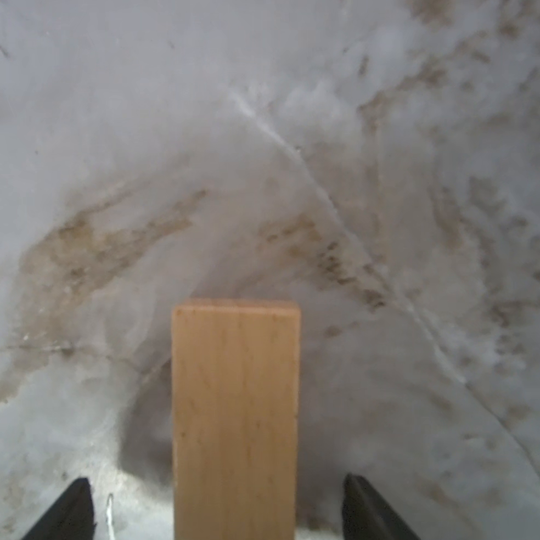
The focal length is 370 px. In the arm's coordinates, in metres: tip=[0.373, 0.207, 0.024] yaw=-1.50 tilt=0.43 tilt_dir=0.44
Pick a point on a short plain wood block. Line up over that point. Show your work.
Short plain wood block: pixel (234, 444)
Spot straight below the gripper: (222, 498)
Gap right in the picture ≈ 0.003 m
Gap up in the picture ≈ 0.017 m
Picture right, in the arm's axes = (cos(yaw), sin(yaw)) = (cos(-1.50), sin(-1.50)) = (0.071, -0.997)
Picture up, in the arm's axes = (-sin(yaw), cos(yaw)) = (0.997, 0.071)
Move = gap right × picture right + gap up × picture up = 0.003 × (0.071, -0.997) + 0.017 × (0.997, 0.071) = (0.017, -0.002) m
Goal = tip + move = (0.373, 0.207) + (0.017, -0.002) = (0.390, 0.205) m
Length of the move = √(0.017² + (-0.002)²) = 0.017 m
Lined up before moving (within 0.02 m)? 0.017 < 0.02, so yes
